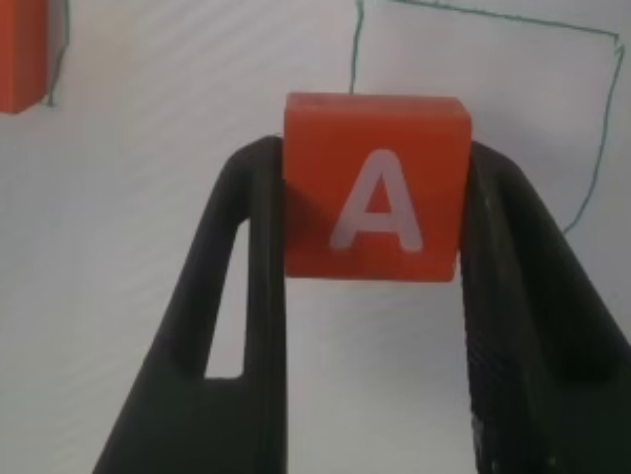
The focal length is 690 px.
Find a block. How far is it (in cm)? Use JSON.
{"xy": [373, 146], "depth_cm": 11.0}
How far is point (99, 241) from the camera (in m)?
0.181
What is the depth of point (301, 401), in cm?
19.4
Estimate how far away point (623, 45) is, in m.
0.144
